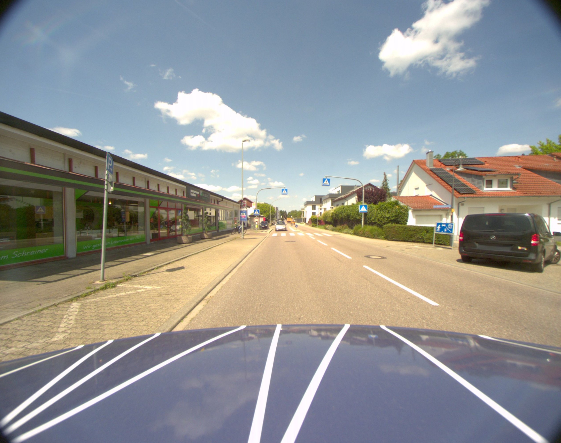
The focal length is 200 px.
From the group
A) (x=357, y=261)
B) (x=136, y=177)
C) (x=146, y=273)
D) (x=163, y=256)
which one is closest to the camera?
(x=146, y=273)

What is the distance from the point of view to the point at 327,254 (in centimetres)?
966

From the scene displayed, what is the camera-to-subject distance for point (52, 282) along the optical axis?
16.8 feet

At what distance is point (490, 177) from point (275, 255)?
18.9m

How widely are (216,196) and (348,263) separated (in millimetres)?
18941

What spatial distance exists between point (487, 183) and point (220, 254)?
69.7ft

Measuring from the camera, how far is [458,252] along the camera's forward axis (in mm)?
7085

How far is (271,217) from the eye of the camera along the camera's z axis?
229ft

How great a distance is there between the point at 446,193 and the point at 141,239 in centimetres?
2373

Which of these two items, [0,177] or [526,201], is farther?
[526,201]

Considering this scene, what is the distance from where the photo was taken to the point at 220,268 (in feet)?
23.4

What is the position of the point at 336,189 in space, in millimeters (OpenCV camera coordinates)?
(22049, -12384, 79097)

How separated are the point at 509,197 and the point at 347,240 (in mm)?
12444

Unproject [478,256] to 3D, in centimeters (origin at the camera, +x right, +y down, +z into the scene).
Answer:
(664, 119, 676)

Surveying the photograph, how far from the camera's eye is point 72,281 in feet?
16.9

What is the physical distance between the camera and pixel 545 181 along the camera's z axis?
660 inches

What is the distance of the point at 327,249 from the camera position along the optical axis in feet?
36.9

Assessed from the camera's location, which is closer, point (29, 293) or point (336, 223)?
point (29, 293)

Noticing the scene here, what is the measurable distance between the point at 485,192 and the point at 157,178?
24154mm

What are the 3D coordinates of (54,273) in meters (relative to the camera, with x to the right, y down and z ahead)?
(-6.78, 1.57, 5.99)

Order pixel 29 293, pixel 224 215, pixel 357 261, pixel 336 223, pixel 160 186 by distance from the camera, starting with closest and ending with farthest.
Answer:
pixel 29 293, pixel 357 261, pixel 160 186, pixel 224 215, pixel 336 223

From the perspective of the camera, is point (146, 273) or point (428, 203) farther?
point (428, 203)

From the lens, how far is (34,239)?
829 centimetres
